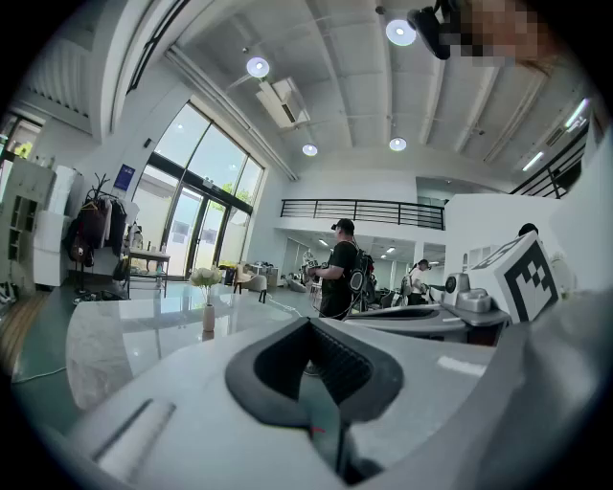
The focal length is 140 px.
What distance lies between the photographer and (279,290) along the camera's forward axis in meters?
5.112

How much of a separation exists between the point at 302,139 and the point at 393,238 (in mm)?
4843

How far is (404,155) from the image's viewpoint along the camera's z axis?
421.2 centimetres

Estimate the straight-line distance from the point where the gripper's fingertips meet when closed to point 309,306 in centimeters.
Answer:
379.4

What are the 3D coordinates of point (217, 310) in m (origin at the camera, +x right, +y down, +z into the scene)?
(-0.567, 0.405, 0.784)

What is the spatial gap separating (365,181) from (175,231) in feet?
19.284

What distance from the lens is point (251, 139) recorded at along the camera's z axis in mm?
3836

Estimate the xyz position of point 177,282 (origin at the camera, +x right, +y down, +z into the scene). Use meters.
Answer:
(-3.121, 0.870, 2.724)

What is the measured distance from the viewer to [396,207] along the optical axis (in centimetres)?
417.3

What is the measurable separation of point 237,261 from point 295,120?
4.507 m

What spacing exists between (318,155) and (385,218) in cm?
386.3

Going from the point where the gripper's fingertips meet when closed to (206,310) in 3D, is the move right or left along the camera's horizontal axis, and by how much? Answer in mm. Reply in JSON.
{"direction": "left", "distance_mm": 478}

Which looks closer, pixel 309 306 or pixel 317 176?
pixel 309 306

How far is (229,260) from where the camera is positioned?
13.745 feet

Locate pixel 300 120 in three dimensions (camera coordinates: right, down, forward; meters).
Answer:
(-0.217, -3.694, 3.407)

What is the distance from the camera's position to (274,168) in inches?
202.16

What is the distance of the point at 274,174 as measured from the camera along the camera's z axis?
5198 millimetres

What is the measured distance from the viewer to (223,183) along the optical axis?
3697 mm

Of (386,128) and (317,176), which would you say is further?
(317,176)

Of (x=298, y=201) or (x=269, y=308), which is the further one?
(x=298, y=201)

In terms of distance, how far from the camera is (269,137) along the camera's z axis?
166.93 inches

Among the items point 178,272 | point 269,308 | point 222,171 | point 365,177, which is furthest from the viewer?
point 365,177

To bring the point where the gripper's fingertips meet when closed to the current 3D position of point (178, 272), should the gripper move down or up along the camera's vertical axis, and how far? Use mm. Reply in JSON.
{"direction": "down", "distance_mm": 579}

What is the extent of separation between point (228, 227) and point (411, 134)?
267.24 inches

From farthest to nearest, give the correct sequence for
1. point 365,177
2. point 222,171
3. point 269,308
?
point 365,177 > point 222,171 > point 269,308

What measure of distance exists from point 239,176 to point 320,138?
3320mm

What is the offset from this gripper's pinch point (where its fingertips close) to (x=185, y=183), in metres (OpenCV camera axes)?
(-2.963, -1.590, 2.597)
